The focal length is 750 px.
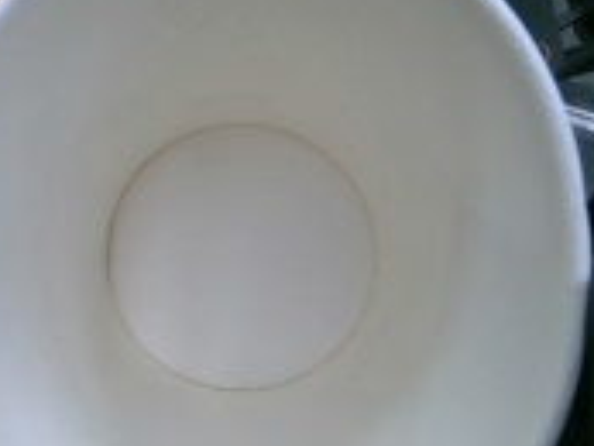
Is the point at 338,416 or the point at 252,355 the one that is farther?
the point at 252,355

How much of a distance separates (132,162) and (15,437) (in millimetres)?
49

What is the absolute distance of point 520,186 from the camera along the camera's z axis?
0.090 metres

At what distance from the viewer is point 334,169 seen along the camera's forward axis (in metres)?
0.120

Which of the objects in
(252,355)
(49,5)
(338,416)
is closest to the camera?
(49,5)

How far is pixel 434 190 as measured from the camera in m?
0.101

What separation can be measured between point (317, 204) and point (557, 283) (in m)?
0.043

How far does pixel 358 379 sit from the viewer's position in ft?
0.353

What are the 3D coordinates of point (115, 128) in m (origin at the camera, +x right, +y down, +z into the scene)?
(-0.026, -0.014, 0.104)

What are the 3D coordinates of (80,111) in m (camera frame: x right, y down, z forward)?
(-0.028, -0.015, 0.095)

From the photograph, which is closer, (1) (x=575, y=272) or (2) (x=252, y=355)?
(1) (x=575, y=272)

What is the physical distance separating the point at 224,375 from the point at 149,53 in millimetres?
55

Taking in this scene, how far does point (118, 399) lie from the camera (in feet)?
0.332

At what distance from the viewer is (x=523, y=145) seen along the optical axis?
8.8 centimetres

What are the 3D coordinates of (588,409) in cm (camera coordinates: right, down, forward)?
(2.9, 1.9, 8.5)

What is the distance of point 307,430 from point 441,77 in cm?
4.9

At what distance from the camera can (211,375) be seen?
0.124 metres

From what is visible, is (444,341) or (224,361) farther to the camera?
(224,361)

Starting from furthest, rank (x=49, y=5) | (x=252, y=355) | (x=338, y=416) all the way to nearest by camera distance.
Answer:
(x=252, y=355) → (x=338, y=416) → (x=49, y=5)

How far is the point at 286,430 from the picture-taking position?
0.344 feet

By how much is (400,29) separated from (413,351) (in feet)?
0.135

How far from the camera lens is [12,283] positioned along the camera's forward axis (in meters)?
0.089

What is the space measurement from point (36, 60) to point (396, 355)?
6.1cm
